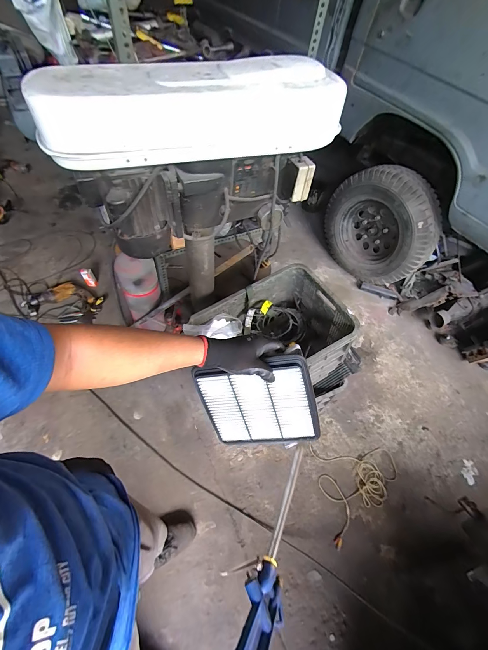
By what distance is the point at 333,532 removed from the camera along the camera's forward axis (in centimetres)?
113.8

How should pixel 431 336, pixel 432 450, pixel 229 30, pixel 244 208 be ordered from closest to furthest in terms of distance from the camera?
1. pixel 244 208
2. pixel 432 450
3. pixel 431 336
4. pixel 229 30

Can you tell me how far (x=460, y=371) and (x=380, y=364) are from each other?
0.450 m

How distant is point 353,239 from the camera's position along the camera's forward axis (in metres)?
1.876

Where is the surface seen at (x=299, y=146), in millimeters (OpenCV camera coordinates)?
(134, -431, 683)

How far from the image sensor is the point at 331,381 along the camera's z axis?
1.201 meters

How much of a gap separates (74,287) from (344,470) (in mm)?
1757

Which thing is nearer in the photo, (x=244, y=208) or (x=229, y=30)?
(x=244, y=208)

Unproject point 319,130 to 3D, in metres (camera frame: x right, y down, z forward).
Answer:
(0.181, -0.464, 0.677)

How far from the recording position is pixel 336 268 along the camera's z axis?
6.691 feet

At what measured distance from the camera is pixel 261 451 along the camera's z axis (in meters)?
1.300

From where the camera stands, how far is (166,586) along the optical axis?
3.348 ft

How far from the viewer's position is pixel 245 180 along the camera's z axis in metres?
0.760

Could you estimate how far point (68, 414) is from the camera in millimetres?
1302

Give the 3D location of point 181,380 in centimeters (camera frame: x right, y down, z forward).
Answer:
(-32.4, 29.0, 147.1)

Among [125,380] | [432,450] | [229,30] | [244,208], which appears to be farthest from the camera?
[229,30]

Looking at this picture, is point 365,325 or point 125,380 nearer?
point 125,380

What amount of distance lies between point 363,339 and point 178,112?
4.919 ft

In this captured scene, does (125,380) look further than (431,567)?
No

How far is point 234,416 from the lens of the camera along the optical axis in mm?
624

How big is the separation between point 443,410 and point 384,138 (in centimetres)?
163.0

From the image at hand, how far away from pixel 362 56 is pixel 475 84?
0.546 m

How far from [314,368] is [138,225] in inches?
27.32
